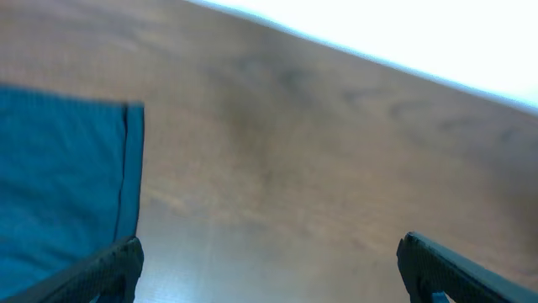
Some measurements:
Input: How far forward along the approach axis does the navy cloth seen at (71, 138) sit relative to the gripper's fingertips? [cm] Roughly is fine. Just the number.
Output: 27
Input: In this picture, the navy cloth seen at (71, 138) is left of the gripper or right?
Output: left
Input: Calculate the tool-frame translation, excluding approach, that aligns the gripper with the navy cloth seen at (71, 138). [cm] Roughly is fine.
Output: 27 left, then 7 down
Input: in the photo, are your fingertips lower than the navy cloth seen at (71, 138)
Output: yes
